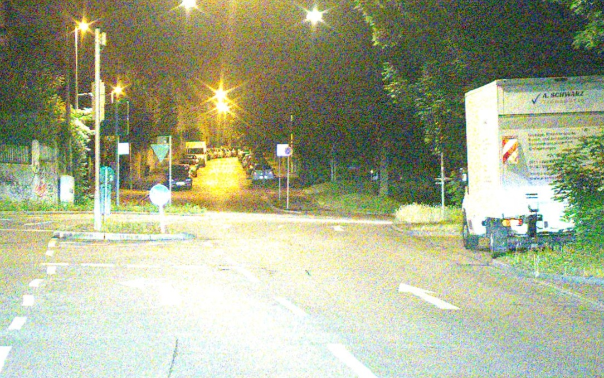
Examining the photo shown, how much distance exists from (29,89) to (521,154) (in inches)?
1831

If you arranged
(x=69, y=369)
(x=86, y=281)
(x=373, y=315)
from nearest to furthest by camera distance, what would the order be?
(x=69, y=369)
(x=373, y=315)
(x=86, y=281)

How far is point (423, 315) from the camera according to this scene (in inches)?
797

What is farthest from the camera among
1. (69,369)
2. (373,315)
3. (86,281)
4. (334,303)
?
(86,281)

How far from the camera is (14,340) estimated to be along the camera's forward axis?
1675 centimetres

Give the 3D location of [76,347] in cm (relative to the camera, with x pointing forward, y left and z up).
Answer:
(1626, 193, -134)

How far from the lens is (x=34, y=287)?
23.3 m

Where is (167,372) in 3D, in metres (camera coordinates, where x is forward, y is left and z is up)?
(14.49, 1.02, -1.38)

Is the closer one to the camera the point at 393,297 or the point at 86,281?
the point at 393,297

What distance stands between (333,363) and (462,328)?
3690mm

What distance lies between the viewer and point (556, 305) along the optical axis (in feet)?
73.5

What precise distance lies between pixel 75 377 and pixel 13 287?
9344 millimetres

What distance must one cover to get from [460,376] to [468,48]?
1139 inches

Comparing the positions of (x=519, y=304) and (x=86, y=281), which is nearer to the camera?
(x=519, y=304)

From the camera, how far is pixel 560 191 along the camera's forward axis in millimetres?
31646

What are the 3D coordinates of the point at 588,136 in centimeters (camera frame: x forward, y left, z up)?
(3165, -472, 86)

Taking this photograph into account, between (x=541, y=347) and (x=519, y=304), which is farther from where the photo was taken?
(x=519, y=304)

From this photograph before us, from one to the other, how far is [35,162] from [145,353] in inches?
2247

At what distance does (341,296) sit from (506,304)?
209 cm

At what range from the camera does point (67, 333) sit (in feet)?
56.7

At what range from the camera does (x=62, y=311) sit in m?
20.0

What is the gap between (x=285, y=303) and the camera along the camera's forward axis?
21607 millimetres

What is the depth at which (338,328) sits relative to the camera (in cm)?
1854
